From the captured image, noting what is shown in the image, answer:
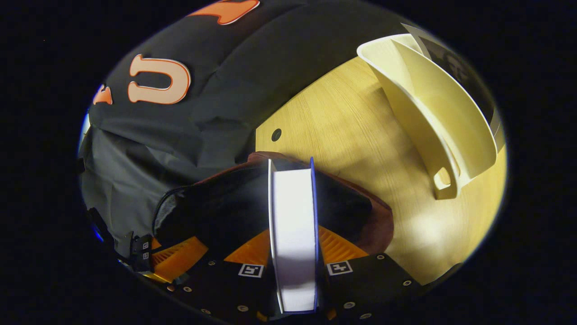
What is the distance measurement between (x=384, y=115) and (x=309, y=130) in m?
0.231

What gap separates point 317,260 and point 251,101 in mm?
548

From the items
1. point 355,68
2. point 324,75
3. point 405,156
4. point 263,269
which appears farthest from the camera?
point 324,75

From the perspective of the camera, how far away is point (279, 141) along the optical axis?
0.521 metres

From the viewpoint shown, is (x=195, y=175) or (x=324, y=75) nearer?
(x=324, y=75)

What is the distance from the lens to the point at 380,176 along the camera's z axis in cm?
24.7

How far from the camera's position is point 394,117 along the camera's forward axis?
0.781 feet

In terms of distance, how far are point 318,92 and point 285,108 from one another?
0.533ft

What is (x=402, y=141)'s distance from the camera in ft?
0.726

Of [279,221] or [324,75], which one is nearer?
[279,221]

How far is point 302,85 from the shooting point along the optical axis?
1.468 feet

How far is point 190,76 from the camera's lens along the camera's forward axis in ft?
0.886

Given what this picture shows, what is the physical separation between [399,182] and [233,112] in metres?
0.598

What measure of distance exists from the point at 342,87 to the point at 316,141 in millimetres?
216

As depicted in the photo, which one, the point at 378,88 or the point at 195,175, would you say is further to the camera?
the point at 195,175

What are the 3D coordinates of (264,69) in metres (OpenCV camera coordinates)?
(-0.075, -0.328, 0.335)

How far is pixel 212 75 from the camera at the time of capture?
0.304 metres

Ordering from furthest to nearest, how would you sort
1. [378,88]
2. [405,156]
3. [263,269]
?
1. [378,88]
2. [405,156]
3. [263,269]

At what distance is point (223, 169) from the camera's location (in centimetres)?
63.0

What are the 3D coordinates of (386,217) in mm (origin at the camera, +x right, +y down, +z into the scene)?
(163, 97, 187)

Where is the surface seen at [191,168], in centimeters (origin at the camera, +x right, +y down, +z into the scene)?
(-47.5, 1.1, 58.2)

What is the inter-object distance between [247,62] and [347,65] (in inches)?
13.18

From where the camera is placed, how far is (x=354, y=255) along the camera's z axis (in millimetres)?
77
